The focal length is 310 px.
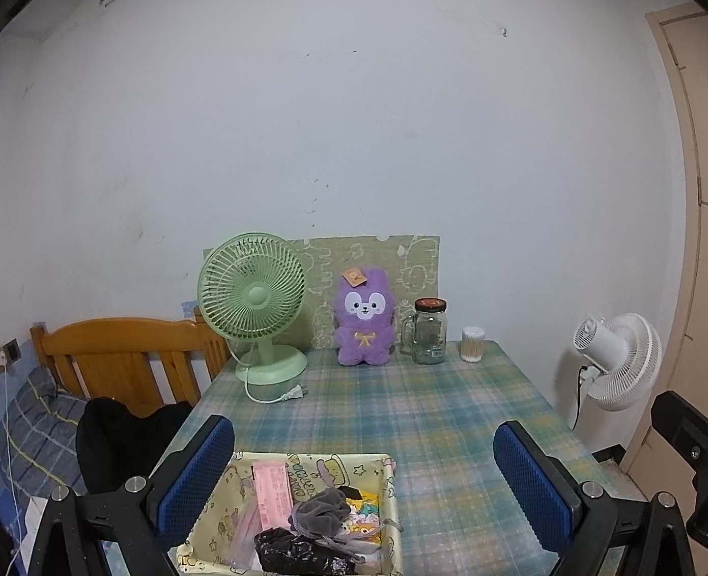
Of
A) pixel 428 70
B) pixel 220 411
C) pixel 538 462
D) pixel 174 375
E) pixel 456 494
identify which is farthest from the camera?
pixel 174 375

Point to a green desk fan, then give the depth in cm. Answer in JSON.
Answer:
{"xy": [254, 304], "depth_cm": 55.2}

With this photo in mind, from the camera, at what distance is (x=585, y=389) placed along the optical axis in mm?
678

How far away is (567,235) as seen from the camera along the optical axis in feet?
2.41

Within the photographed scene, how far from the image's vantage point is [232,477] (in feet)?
0.97

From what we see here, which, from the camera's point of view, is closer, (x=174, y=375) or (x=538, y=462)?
(x=538, y=462)

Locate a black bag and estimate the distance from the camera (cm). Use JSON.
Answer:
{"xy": [298, 556], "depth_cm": 20.7}

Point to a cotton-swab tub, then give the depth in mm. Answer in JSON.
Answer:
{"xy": [472, 345], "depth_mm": 679}

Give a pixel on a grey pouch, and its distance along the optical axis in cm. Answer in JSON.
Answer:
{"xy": [320, 515], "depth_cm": 22.3}

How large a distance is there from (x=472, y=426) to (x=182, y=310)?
0.77 meters

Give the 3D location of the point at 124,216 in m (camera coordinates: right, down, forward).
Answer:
(-0.653, -0.228, 0.706)

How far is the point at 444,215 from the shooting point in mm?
731

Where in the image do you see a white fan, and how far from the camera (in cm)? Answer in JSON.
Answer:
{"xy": [618, 360], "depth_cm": 60.1}

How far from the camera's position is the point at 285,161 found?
69.5 cm

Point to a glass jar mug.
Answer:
(430, 332)

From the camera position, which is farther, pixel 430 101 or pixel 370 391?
pixel 430 101

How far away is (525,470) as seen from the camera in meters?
0.07

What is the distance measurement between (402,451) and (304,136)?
68.8cm

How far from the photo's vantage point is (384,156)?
696 mm

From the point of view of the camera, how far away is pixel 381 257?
75.7 cm

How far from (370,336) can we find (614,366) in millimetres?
677

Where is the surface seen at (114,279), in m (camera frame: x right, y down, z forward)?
(-0.724, -0.054, 0.747)

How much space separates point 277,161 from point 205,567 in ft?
2.48
